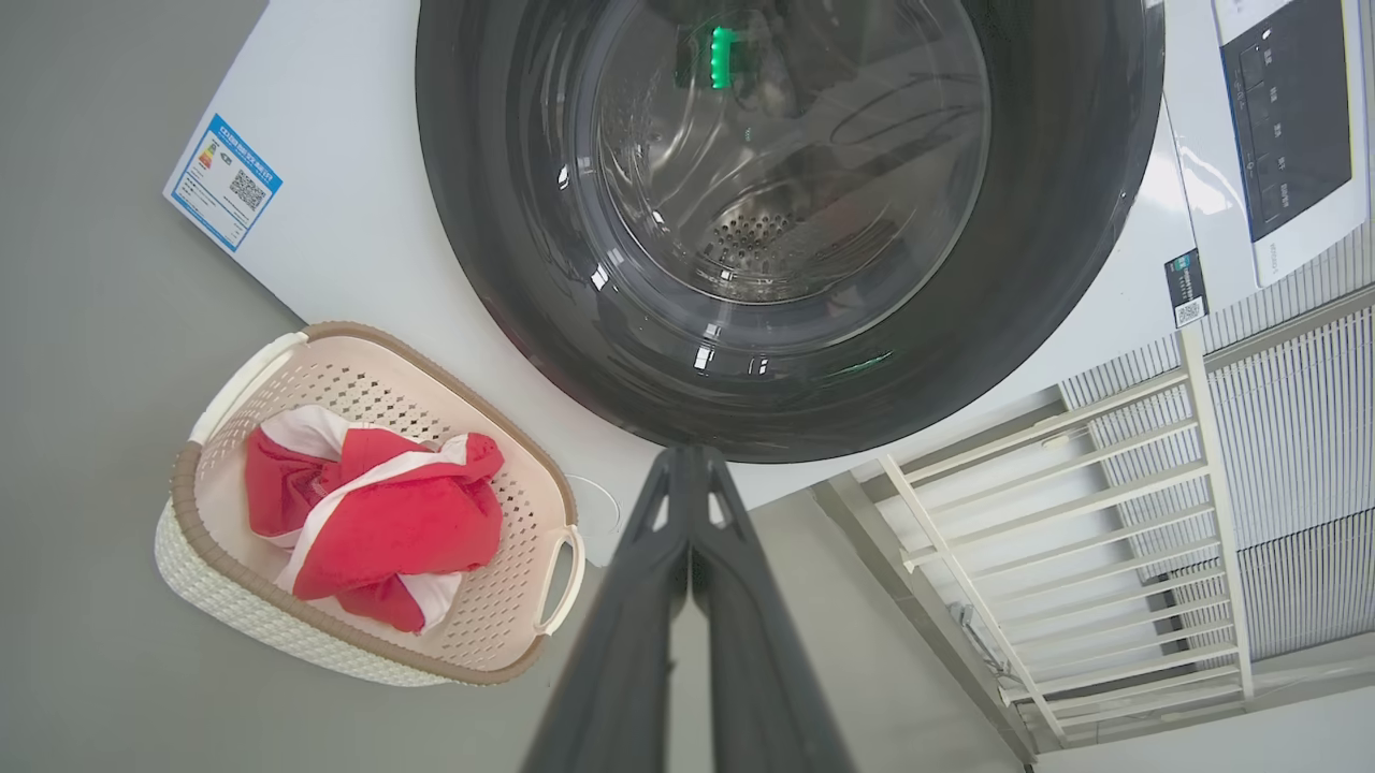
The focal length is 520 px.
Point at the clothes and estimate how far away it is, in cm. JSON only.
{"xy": [396, 526], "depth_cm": 37.6}
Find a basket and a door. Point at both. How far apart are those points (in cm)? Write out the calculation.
Basket: at (204, 580), depth ≈ 28.5 cm
Door: at (1074, 216), depth ≈ 33.8 cm
Difference in the image plane ≈ 57.6 cm
Depth difference = 33.8 − 28.5 = 5.3 cm
Distance = √(difference in the image plane² + depth difference²) = √(57.6² + 5.3²) = 57.8 cm
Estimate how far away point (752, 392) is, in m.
0.458
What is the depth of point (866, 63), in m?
0.354
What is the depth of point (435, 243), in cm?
44.8
